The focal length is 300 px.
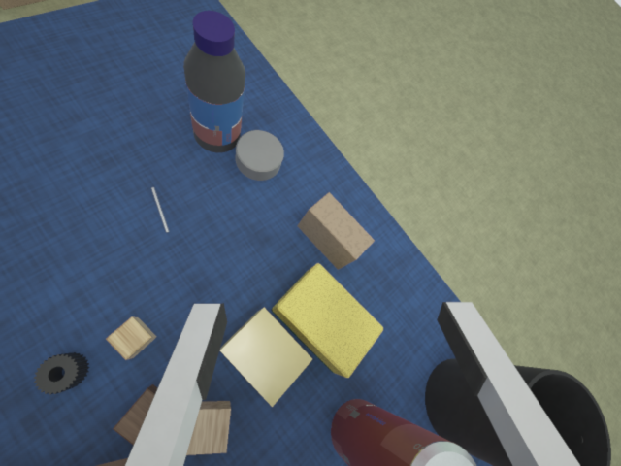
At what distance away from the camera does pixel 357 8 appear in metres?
1.864

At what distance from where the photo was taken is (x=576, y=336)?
5.084 ft

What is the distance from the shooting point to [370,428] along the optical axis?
0.228 m

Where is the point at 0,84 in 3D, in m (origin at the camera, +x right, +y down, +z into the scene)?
(-0.308, -0.147, 0.300)

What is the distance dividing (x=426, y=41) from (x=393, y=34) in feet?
0.788

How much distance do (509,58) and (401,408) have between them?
2658 millimetres

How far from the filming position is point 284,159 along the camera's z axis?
1.185 ft

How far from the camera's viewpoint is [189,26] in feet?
1.255

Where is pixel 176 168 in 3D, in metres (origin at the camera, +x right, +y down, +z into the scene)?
(-0.143, -0.069, 0.322)

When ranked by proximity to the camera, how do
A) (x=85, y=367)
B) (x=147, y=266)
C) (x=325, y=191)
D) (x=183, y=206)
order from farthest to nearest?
(x=325, y=191) > (x=183, y=206) > (x=147, y=266) > (x=85, y=367)

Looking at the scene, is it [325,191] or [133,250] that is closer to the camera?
[133,250]

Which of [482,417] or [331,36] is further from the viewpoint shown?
[331,36]

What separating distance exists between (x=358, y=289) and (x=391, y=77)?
177.2 centimetres

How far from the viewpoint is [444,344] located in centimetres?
34.4

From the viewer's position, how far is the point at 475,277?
149.3 cm

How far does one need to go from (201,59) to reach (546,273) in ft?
6.460

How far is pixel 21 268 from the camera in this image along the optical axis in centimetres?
26.0
